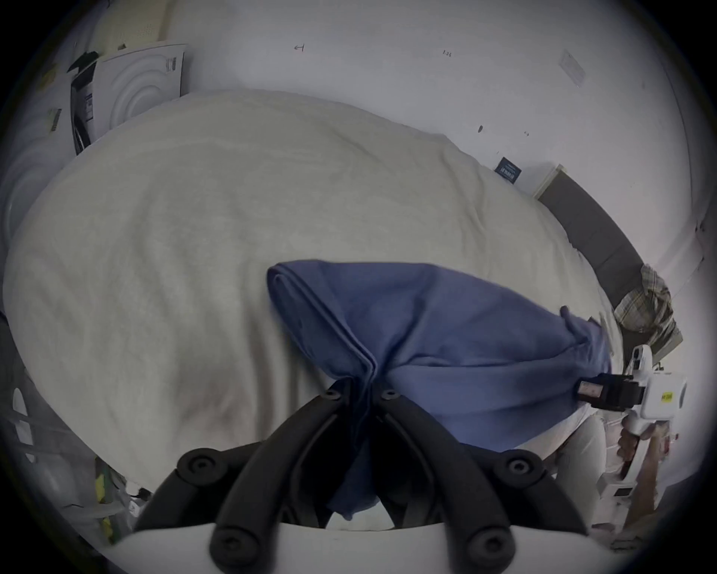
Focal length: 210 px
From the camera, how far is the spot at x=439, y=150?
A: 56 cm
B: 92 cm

A

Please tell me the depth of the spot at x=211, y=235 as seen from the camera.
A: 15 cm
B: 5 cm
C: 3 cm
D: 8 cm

A

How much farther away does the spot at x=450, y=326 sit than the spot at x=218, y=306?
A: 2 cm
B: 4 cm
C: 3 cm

B

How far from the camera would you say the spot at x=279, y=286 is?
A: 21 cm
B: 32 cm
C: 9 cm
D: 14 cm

D

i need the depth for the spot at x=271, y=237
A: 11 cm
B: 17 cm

B

